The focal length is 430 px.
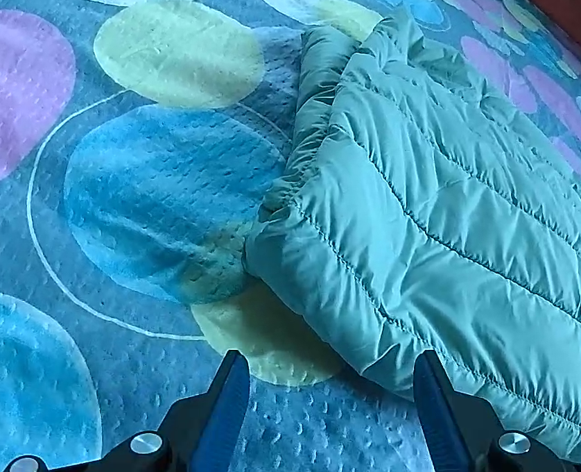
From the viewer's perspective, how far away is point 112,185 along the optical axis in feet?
0.563

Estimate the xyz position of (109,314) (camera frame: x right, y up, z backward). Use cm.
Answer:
(-6.7, -2.8, -14.5)

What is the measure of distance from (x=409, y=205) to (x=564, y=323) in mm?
101

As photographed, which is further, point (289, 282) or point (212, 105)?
point (212, 105)

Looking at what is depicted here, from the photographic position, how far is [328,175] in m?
0.159

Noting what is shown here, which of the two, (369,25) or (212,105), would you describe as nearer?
(212,105)

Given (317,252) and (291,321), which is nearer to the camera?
(317,252)

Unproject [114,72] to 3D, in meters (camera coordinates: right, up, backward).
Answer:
(-0.096, 0.088, -0.205)

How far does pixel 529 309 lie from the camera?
17.6 cm

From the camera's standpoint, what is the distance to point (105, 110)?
191 millimetres

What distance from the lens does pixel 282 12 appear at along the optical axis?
30.3 cm

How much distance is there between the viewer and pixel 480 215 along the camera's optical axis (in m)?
0.198

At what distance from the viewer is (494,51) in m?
0.520

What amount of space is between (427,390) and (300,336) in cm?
7.9

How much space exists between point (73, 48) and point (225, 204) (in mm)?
130

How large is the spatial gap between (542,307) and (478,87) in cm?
19.8

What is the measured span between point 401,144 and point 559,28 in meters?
1.379

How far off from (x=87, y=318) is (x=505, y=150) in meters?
0.253

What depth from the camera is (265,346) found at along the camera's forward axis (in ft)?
0.540

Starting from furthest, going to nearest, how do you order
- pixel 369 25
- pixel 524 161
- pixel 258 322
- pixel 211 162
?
pixel 369 25, pixel 524 161, pixel 211 162, pixel 258 322

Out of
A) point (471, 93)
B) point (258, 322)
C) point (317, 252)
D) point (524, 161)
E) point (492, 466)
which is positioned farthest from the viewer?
point (471, 93)

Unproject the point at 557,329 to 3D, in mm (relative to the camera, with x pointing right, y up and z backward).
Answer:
(129, -44, -175)

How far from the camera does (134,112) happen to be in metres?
0.198
